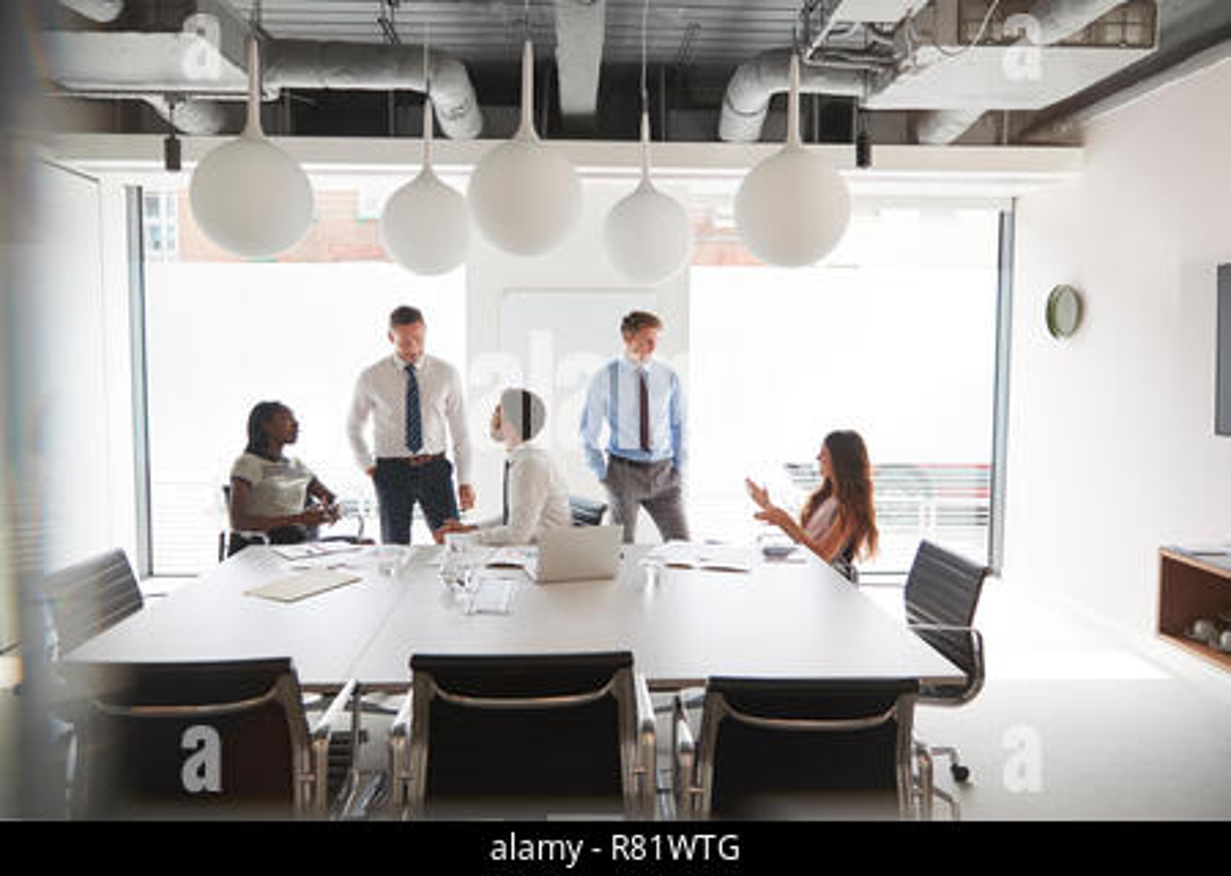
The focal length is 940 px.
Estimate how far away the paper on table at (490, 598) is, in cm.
250.0
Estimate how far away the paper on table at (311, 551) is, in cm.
317.4
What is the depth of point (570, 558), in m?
2.717
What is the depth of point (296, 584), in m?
2.663
